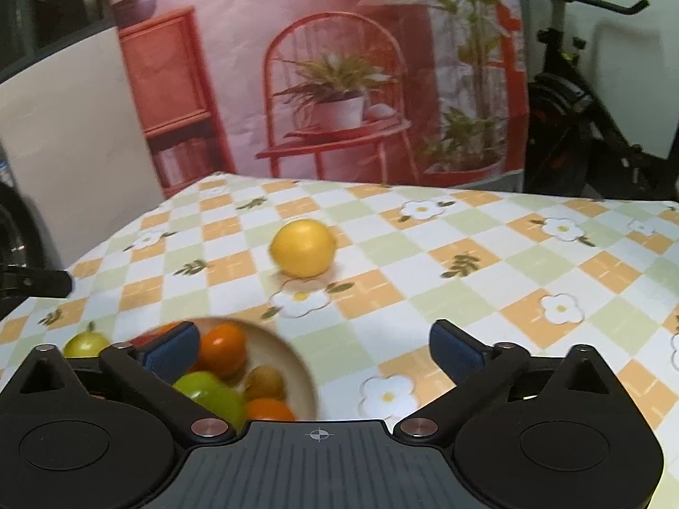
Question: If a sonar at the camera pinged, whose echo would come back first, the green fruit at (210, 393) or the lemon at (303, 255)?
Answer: the green fruit

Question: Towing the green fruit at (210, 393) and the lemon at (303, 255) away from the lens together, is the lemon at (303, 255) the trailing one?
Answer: no

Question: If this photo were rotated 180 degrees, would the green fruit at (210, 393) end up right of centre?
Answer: yes

